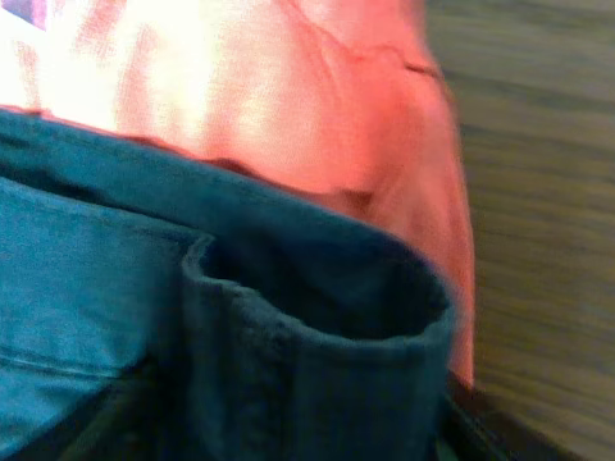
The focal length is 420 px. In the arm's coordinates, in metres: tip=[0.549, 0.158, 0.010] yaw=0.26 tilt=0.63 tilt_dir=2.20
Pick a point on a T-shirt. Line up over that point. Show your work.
T-shirt: pixel (285, 88)
Going straight down, the gripper lands at: (280, 378)
Gap right in the picture ≈ 0.003 m
Gap up in the picture ≈ 0.063 m
Picture right, in the arm's axes = (cos(yaw), sin(yaw)) = (cos(0.26), sin(0.26)) = (0.966, 0.257)
Picture up, in the arm's axes = (-sin(yaw), cos(yaw)) = (-0.257, 0.966)
Move = gap right · picture right + gap up · picture up = 0.003 · (0.966, 0.257) + 0.063 · (-0.257, 0.966) = (-0.013, 0.062) m
Target = tip + move = (0.549, 0.158) + (-0.013, 0.062) = (0.536, 0.220) m
Length of the move = √((-0.013)² + 0.062²) = 0.063 m
Lined up to begin with (within 0.02 m)? 0.063 ≥ 0.02, so no
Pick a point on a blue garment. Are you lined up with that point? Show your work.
Blue garment: pixel (80, 254)
Going straight down, the gripper lands at: (280, 378)
Gap right in the picture ≈ -0.045 m
Gap up in the picture ≈ 0.029 m
Picture right, in the arm's axes = (cos(yaw), sin(yaw)) = (cos(0.26), sin(0.26)) = (0.966, 0.257)
Picture up, in the arm's axes = (-sin(yaw), cos(yaw)) = (-0.257, 0.966)
Move = gap right · picture right + gap up · picture up = -0.045 · (0.966, 0.257) + 0.029 · (-0.257, 0.966) = (-0.051, 0.016) m
Target = tip + move = (0.549, 0.158) + (-0.051, 0.016) = (0.498, 0.174) m
Length of the move = √((-0.051)² + 0.016²) = 0.053 m
Lined up (within 0.02 m)? 0.053 ≥ 0.02, so no
